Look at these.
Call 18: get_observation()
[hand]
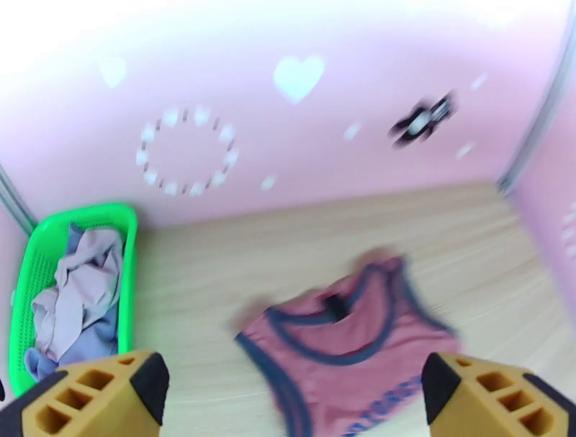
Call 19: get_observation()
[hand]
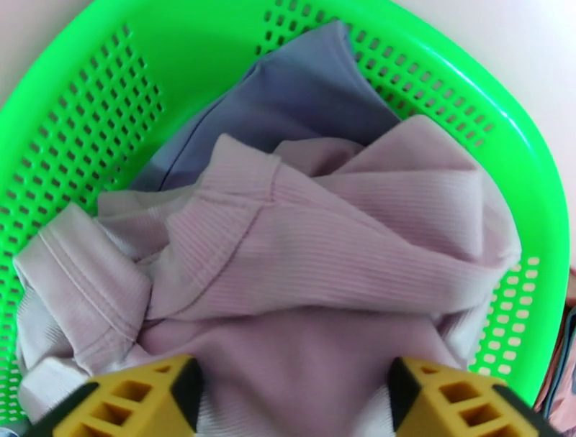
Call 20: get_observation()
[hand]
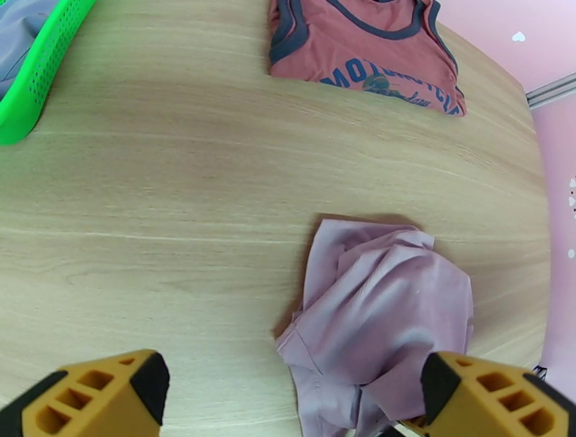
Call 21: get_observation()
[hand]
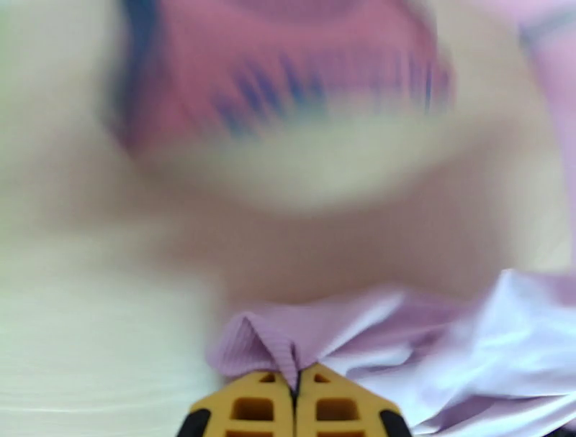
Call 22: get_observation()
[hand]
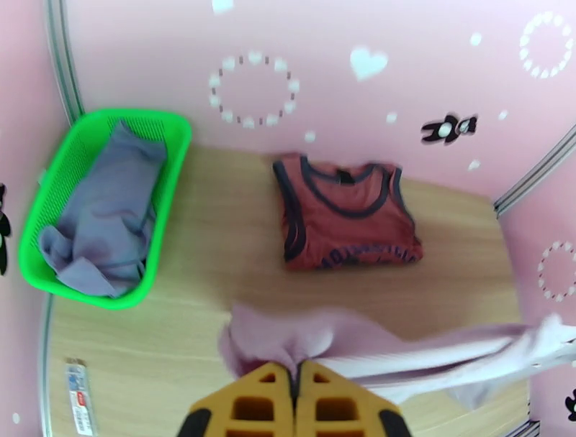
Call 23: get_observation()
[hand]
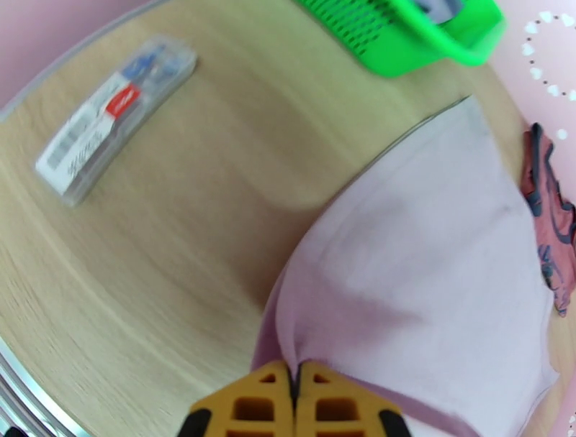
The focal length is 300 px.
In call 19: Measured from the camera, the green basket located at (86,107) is 100mm away.
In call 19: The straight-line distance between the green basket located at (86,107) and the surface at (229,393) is 127mm.
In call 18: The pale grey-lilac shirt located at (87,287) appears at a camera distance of 372mm.
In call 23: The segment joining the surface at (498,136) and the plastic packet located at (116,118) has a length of 437mm.
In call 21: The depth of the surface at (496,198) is 285mm.
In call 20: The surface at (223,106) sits 265mm from the camera.
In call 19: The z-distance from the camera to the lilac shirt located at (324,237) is 82mm.
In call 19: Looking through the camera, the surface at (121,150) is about 139mm away.
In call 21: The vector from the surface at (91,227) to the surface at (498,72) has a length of 518mm.
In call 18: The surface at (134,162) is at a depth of 431mm.
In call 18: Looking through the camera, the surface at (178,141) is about 427mm away.
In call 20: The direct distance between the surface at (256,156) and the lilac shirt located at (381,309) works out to 177mm.
